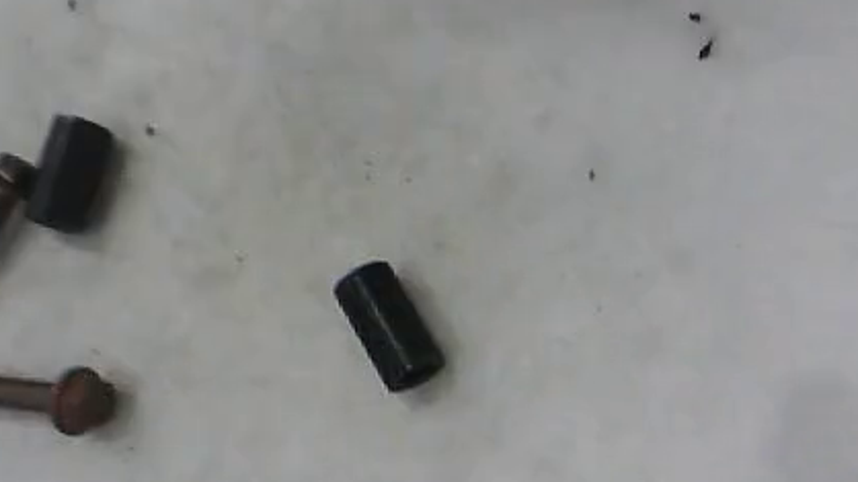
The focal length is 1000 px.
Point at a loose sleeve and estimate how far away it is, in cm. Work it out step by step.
Location: (391, 329)
Edge pixels: (356, 267), (423, 385)
Apparent span = sqrt((423 - 356)**2 + (385 - 267)**2) = 136 px
Physical span ~ 3.5 cm
Distance from the camera = focal length * physical span / apparent span = 1000 * 3.5 / 136 = 25.7 cm
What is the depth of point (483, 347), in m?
0.261
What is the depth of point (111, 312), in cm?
28.4
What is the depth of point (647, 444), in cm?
25.0
